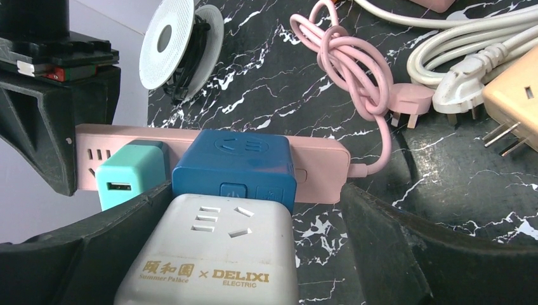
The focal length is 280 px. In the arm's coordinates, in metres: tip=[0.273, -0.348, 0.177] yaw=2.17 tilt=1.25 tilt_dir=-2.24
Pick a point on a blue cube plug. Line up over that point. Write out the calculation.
Blue cube plug: pixel (234, 164)
Spot straight below the gripper: (259, 187)
Gap right in the image ≈ 0.008 m (measured parallel to the ground, though from here the point appears left of the landing spot)
Gap up in the image ≈ 0.008 m
Image right, in the arm's axes = (cos(yaw), sin(yaw)) = (cos(2.17), sin(2.17)) = (-0.564, 0.826)
Image up, in the arm's axes = (-sin(yaw), cos(yaw)) = (-0.826, -0.564)
Move = gap right × image right + gap up × image up = 0.008 × (-0.564, 0.826) + 0.008 × (-0.826, -0.564) = (-0.011, 0.002) m
New position = tip + move = (0.273, -0.348) + (-0.011, 0.002) = (0.262, -0.346) m
Length of the move = √((-0.011)² + 0.002²) = 0.011 m
Lined up to begin with (within 0.02 m)? 0.011 < 0.02, so yes
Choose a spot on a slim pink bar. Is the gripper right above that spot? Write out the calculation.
Slim pink bar: pixel (321, 158)
Spot straight below the gripper: (259, 187)
Gap right in the image ≈ 0.010 m
Gap up in the image ≈ 0.025 m
Image right, in the arm's axes = (cos(yaw), sin(yaw)) = (cos(2.17), sin(2.17)) = (-0.564, 0.826)
Image up, in the arm's axes = (-sin(yaw), cos(yaw)) = (-0.826, -0.564)
Move = gap right × image right + gap up × image up = 0.010 × (-0.564, 0.826) + 0.025 × (-0.826, -0.564) = (-0.026, -0.006) m
New position = tip + move = (0.273, -0.348) + (-0.026, -0.006) = (0.247, -0.354) m
Length of the move = √((-0.026)² + (-0.006)²) = 0.027 m
Lined up (within 0.02 m)? 0.027 ≥ 0.02, so no
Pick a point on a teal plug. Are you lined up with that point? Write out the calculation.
Teal plug: pixel (133, 171)
Spot straight below the gripper: (259, 187)
Gap right in the image ≈ -0.044 m
Gap up in the image ≈ 0.008 m
Image right, in the arm's axes = (cos(yaw), sin(yaw)) = (cos(2.17), sin(2.17)) = (-0.564, 0.826)
Image up, in the arm's axes = (-sin(yaw), cos(yaw)) = (-0.826, -0.564)
Move = gap right × image right + gap up × image up = -0.044 × (-0.564, 0.826) + 0.008 × (-0.826, -0.564) = (0.018, -0.041) m
New position = tip + move = (0.273, -0.348) + (0.018, -0.041) = (0.291, -0.389) m
Length of the move = √(0.018² + (-0.041)²) = 0.045 m
Lined up (within 0.02 m)? 0.045 ≥ 0.02, so no
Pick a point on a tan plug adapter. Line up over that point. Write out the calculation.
Tan plug adapter: pixel (511, 92)
Spot straight below the gripper: (259, 187)
Gap right in the image ≈ 0.114 m
Gap up in the image ≈ 0.059 m
Image right, in the arm's axes = (cos(yaw), sin(yaw)) = (cos(2.17), sin(2.17)) = (-0.564, 0.826)
Image up, in the arm's axes = (-sin(yaw), cos(yaw)) = (-0.826, -0.564)
Move = gap right × image right + gap up × image up = 0.114 × (-0.564, 0.826) + 0.059 × (-0.826, -0.564) = (-0.113, 0.061) m
New position = tip + move = (0.273, -0.348) + (-0.113, 0.061) = (0.160, -0.287) m
Length of the move = √((-0.113)² + 0.061²) = 0.128 m
Lined up to begin with (within 0.02 m)? 0.128 ≥ 0.02, so no
